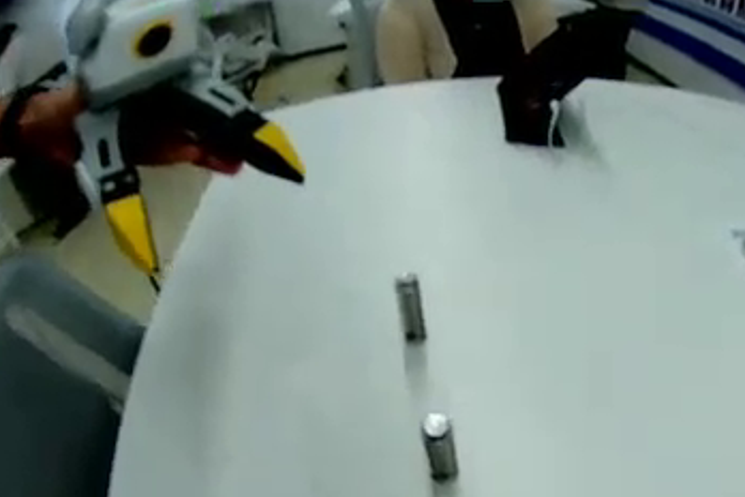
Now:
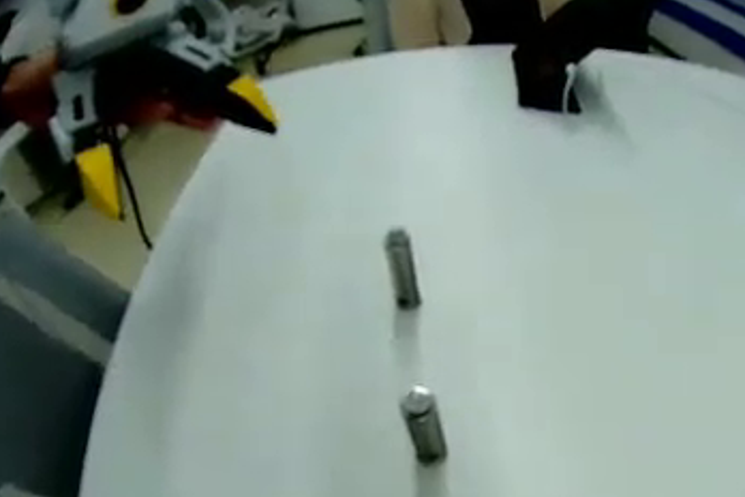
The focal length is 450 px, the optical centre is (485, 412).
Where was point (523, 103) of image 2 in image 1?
[510, 138]
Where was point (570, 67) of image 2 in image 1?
[554, 103]
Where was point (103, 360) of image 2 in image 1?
[122, 389]
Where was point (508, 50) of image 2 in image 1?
[493, 83]
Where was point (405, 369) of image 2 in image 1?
[415, 396]
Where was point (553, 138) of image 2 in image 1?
[540, 171]
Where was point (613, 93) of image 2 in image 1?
[594, 124]
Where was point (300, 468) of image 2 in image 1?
[323, 487]
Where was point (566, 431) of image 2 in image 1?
[562, 448]
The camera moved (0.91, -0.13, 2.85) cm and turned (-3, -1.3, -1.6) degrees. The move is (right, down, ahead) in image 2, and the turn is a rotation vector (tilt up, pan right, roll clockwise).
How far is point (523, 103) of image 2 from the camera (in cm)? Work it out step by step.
Match in image 1: (510, 138)
Lens distortion: too large to triangulate
Depth ≈ 42.0 cm
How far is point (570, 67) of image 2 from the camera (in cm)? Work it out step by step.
Match in image 1: (554, 103)
Lens distortion: too large to triangulate
Depth ≈ 36.6 cm
